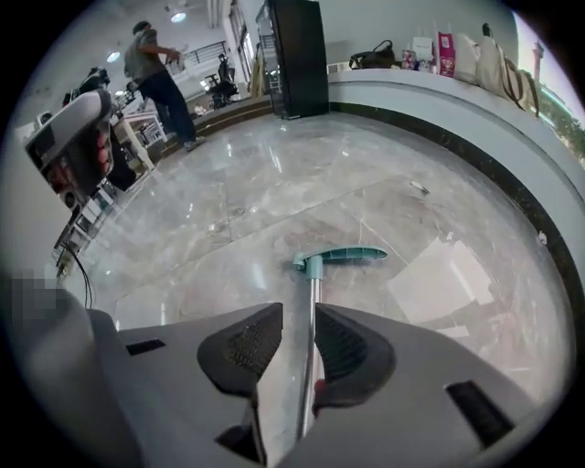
the spot at (367, 305) depth value = 6 inches
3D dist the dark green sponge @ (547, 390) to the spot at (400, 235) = Not in the image
direct distance the spot at (391, 226)–the spot at (265, 173) = 14 inches
the teal grip distance from viewpoint = 7 inches
